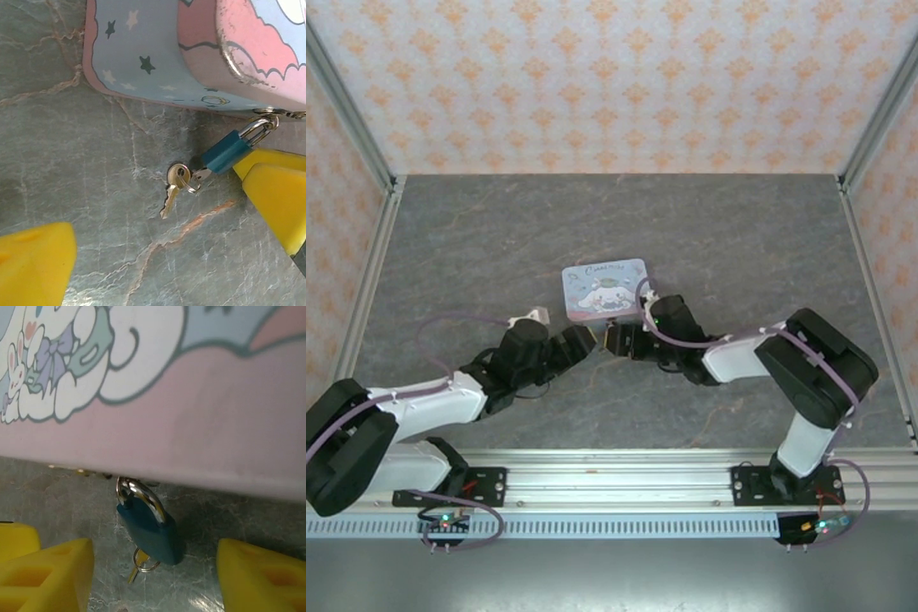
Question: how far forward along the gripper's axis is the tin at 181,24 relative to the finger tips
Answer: About 0.014 m

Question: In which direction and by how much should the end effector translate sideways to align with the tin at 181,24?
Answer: 0.004 m to the left

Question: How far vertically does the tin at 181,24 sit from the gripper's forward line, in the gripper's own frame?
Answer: 0.063 m up

